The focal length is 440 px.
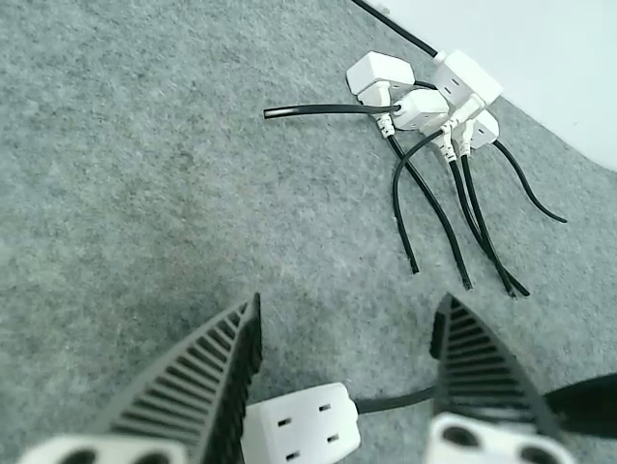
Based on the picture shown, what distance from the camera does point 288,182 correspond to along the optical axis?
0.840ft

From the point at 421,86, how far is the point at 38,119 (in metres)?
0.299

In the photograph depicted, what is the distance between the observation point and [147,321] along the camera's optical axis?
0.573 feet

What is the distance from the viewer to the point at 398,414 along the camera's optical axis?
0.230 m

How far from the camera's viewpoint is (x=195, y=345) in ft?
0.326

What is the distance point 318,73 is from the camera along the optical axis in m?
0.325

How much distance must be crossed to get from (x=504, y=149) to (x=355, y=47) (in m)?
0.186

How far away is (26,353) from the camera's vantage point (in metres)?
0.147

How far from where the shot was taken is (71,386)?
0.151m

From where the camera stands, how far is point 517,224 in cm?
41.1

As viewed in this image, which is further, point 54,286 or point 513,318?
point 513,318

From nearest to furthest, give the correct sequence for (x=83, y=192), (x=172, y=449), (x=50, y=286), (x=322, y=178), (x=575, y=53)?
(x=172, y=449)
(x=50, y=286)
(x=83, y=192)
(x=322, y=178)
(x=575, y=53)

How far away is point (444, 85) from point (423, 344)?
0.209m

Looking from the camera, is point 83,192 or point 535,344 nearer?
point 83,192

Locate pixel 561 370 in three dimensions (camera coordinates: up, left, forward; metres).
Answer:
(-0.107, -0.196, 0.340)

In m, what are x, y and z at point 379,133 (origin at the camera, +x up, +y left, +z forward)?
(0.076, -0.055, 0.338)

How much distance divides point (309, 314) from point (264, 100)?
139mm

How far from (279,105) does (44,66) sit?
132 millimetres

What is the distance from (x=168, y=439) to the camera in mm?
75

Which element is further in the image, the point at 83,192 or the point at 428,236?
the point at 428,236

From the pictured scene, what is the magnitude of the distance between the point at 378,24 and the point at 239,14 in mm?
175

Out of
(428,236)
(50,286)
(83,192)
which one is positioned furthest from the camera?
(428,236)

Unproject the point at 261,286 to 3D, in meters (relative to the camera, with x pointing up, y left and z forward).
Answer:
(-0.027, 0.023, 0.213)
